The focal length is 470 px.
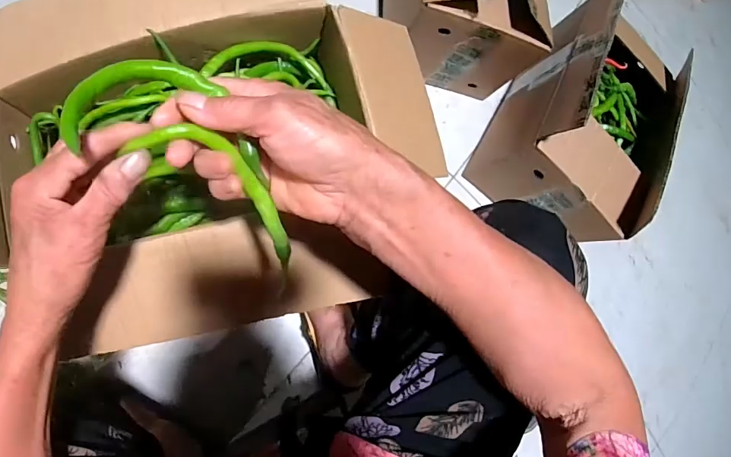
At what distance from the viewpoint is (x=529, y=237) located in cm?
33.6

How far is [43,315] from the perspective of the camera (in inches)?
8.45

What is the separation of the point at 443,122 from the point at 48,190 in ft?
2.344

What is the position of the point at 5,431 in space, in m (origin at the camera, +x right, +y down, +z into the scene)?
(-0.209, 0.115, 0.196)

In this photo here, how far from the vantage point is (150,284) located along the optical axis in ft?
1.225

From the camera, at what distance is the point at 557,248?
1.094 ft

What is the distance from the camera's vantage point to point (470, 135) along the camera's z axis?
2.690ft

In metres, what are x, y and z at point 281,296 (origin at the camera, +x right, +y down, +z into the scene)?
(-0.075, 0.060, 0.409)

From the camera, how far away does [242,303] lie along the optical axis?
39.8 centimetres

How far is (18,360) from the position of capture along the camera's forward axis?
0.675 ft

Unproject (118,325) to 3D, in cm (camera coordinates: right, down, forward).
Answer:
(-22.2, 8.4, 37.4)

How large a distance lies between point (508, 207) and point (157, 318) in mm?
315

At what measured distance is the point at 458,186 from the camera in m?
0.810

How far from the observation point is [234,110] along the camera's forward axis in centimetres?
24.2
